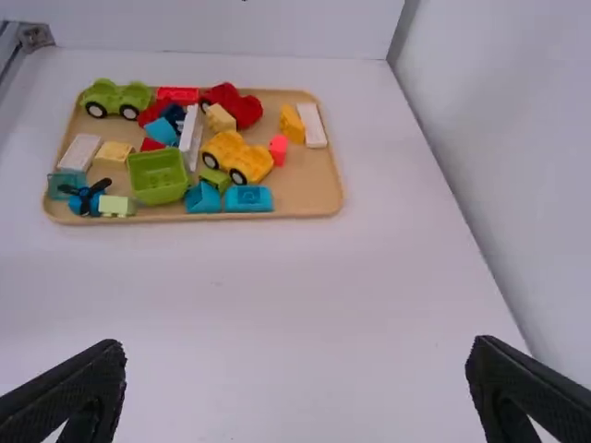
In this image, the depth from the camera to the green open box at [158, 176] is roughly 47 centimeters.
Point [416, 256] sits 48 centimeters from the camera.
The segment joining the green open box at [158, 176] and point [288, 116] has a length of 22 centimeters.
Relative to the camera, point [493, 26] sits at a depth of 49 centimeters.
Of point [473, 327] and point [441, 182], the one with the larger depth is point [441, 182].
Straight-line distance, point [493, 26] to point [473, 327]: 41 centimeters.
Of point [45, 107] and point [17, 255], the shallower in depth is point [17, 255].
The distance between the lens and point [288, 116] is 56 centimeters.
